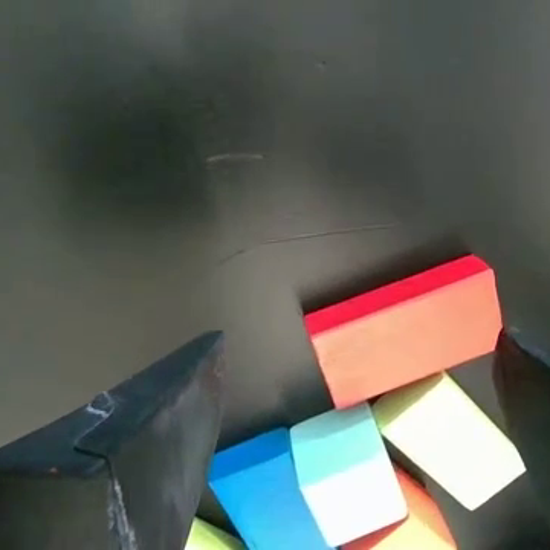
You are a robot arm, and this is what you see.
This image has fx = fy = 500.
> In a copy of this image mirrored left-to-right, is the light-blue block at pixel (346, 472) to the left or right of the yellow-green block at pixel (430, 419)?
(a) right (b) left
(a) right
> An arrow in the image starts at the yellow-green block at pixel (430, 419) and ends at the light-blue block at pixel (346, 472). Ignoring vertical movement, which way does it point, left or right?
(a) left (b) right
(a) left
